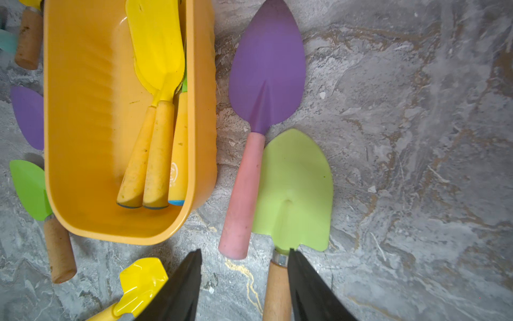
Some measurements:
Q1. Sorting the pink-handled purple pointed shovel @ [267, 69] and the pale green metal shovel @ [294, 189] by pixel row counted from the top, largest first, which ends up first in the list: the pink-handled purple pointed shovel @ [267, 69] or the pale green metal shovel @ [294, 189]?
A1. The pale green metal shovel.

Q2. In a Cartesian frame with y pointing up over the image, would subtracting the y of the pale green metal shovel @ [294, 189] from the y of the pink-handled purple pointed shovel @ [267, 69] give a negative or positive number?
A2. Positive.

